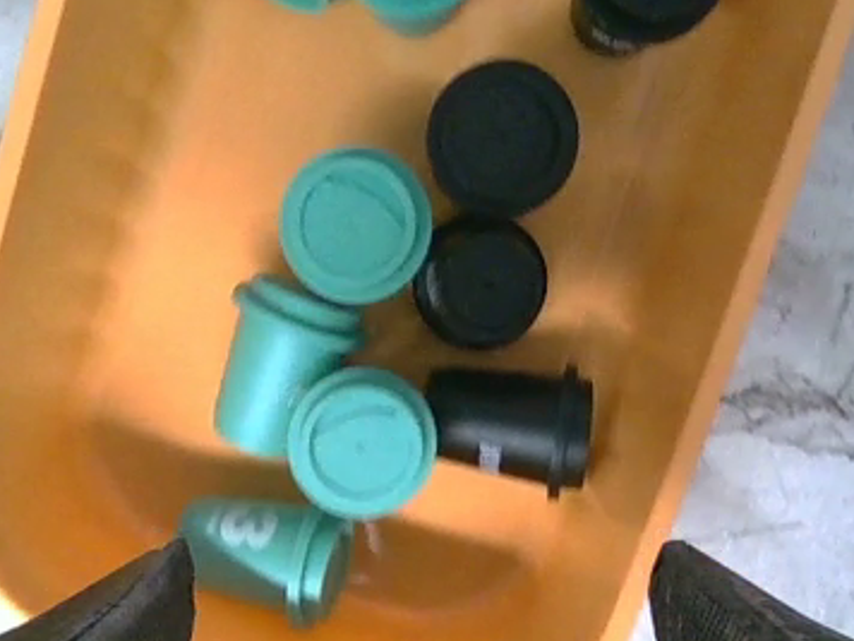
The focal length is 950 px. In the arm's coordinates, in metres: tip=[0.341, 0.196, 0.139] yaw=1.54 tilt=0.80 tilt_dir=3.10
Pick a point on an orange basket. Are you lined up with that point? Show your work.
Orange basket: pixel (169, 114)
Where the gripper would land if lowered straight down: (410, 507)
Offset right in the image: about -0.065 m
Offset up in the image: about 0.104 m
Image right, in the arm's axes = (cos(yaw), sin(yaw)) = (cos(1.54), sin(1.54)) = (0.031, 1.000)
Image up, in the arm's axes = (-sin(yaw), cos(yaw)) = (-1.000, 0.031)
Move = offset right * image right + offset up * image up = -0.065 * (0.031, 1.000) + 0.104 * (-1.000, 0.031) = (-0.106, -0.062) m
New position = tip + move = (0.341, 0.196) + (-0.106, -0.062) = (0.235, 0.134) m
Distance to move = sqrt((-0.106)^2 + (-0.062)^2) = 0.123 m
Lined up (within 0.02 m)? 0.123 >= 0.02, so no
